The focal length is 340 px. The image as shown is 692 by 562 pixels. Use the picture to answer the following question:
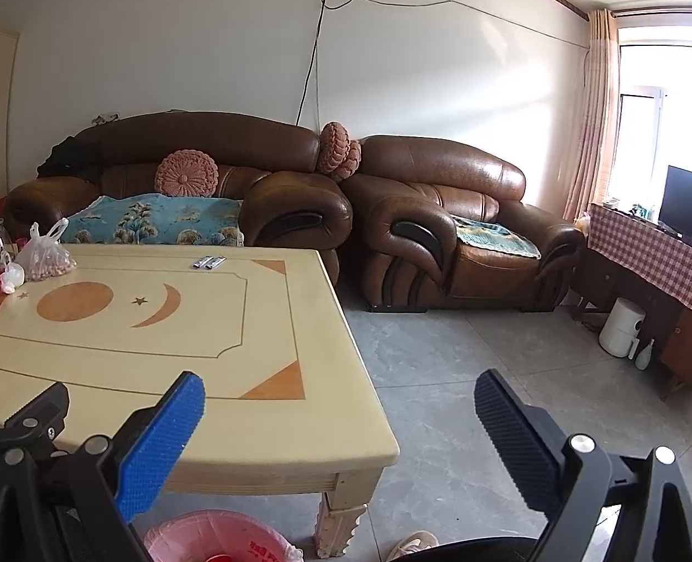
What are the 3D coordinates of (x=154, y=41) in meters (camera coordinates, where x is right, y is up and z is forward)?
(-1.277, 1.610, 1.585)

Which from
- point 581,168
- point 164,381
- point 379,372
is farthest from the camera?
point 581,168

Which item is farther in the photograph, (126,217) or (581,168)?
(581,168)

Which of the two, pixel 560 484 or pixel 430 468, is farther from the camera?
pixel 430 468

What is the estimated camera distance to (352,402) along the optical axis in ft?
1.639

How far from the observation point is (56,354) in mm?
437

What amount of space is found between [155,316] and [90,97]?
86.01 inches

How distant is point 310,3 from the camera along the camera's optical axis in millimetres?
1718

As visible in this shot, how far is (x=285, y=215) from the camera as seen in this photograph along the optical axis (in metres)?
1.411

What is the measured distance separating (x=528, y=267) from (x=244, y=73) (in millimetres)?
2119

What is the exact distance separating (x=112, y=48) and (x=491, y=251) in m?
2.777

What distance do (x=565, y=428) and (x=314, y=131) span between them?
2061mm

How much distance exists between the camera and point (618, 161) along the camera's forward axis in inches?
83.51

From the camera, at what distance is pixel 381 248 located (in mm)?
1558

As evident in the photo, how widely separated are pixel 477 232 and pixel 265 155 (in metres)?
1.285

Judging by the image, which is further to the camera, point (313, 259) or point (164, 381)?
point (313, 259)

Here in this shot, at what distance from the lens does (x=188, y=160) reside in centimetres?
164.5

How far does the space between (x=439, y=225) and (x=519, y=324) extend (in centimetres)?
80.7

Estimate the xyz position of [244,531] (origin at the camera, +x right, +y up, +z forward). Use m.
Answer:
(-0.171, -0.432, 0.449)

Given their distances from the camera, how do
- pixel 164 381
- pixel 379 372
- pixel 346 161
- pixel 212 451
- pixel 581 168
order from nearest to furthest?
pixel 212 451, pixel 164 381, pixel 379 372, pixel 346 161, pixel 581 168

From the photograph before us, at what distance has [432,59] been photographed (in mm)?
2035

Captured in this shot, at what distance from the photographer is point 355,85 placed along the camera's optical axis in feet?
6.663

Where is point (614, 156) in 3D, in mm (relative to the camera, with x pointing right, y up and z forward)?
(2334, 1067, 2111)
